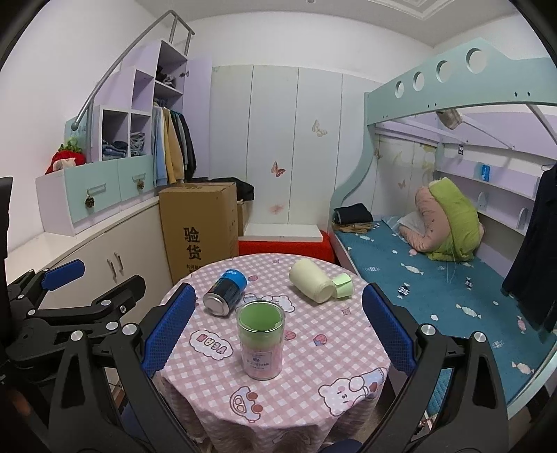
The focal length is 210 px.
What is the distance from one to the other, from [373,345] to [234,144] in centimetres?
180.7

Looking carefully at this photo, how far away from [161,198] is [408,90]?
1.655 m

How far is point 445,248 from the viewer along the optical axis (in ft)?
3.899

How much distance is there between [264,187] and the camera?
6.249 ft

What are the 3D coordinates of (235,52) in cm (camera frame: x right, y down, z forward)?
(-39.7, -158.0, 146.8)

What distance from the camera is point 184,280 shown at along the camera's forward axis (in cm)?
56.2

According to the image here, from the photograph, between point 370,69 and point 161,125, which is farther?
point 370,69

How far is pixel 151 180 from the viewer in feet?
4.074

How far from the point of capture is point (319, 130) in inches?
68.15

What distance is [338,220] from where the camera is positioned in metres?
1.740

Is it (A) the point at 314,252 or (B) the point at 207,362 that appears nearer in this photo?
(B) the point at 207,362

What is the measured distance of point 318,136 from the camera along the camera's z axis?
1.747 metres

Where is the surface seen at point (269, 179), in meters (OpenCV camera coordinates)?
(-0.084, -0.402, 1.879)

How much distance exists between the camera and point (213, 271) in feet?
2.056

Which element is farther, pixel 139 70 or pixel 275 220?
pixel 275 220

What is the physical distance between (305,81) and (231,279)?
1805 mm

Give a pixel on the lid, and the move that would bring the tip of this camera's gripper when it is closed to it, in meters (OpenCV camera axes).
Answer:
[343, 285], offset (0.156, 0.111, 0.361)

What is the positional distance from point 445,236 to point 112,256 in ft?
6.612
